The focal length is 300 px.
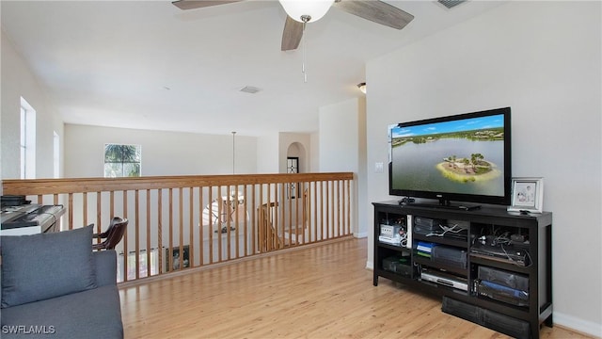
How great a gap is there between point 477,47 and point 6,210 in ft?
12.8

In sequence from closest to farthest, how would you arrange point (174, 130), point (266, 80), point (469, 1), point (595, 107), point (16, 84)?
point (595, 107), point (469, 1), point (16, 84), point (266, 80), point (174, 130)

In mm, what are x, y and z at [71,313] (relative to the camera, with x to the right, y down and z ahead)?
(-1089, 679, 1416)

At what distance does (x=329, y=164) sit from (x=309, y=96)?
1.45 metres

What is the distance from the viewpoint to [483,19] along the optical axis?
2.52 meters

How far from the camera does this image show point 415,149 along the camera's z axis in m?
2.79

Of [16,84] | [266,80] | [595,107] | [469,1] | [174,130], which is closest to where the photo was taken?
[595,107]

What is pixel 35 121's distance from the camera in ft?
13.3

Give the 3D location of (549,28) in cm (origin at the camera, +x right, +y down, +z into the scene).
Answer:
(181, -102, 218)

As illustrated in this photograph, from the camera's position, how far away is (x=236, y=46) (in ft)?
10.2

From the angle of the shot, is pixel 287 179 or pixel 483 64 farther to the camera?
pixel 287 179

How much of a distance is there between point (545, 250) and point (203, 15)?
3.20 metres

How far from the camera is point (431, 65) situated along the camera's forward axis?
2920 mm

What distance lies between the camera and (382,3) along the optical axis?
179cm

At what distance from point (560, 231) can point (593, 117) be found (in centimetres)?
81

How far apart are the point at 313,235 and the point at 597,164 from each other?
4.50 meters

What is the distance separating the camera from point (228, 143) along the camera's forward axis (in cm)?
1007

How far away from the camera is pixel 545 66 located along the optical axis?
2209 mm

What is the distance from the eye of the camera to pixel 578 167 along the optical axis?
6.77 ft

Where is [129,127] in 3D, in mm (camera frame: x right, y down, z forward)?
(-4741, -1156, 8258)

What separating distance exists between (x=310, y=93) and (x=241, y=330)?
148 inches

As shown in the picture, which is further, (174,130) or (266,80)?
(174,130)

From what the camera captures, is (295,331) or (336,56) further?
(336,56)
